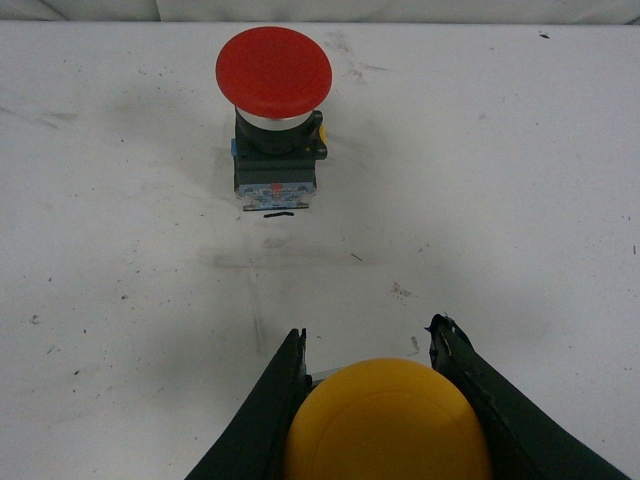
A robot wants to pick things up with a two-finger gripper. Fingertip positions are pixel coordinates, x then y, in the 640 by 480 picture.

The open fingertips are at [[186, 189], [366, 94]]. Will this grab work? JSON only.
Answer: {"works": true}

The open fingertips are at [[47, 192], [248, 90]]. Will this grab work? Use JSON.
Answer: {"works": false, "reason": "finger_hits_object"}

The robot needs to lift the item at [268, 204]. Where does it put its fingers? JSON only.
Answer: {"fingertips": [[198, 118], [347, 127]]}

